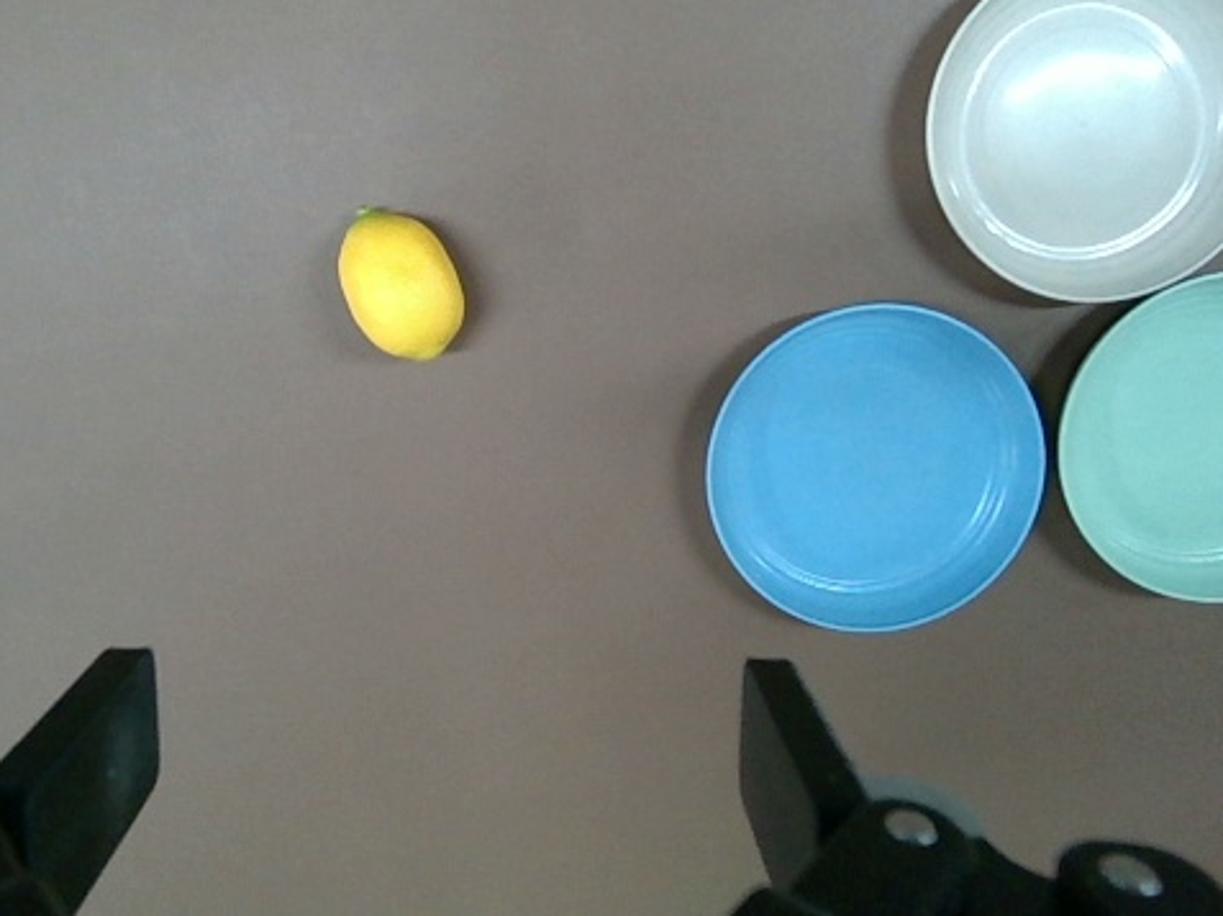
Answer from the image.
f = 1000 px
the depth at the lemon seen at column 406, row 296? 54.1 cm
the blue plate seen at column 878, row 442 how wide 19.6 cm
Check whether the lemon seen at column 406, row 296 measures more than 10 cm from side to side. No
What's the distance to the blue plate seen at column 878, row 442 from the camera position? 59.5 cm
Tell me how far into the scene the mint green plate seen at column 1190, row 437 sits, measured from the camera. 58.5 cm
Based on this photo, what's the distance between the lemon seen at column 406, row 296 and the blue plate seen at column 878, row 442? 29.5 cm
